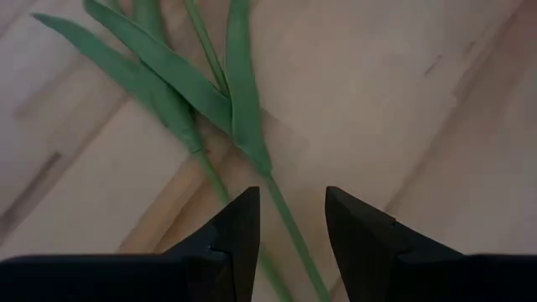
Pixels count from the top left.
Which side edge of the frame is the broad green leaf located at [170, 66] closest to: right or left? left
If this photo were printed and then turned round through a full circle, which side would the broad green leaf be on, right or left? left
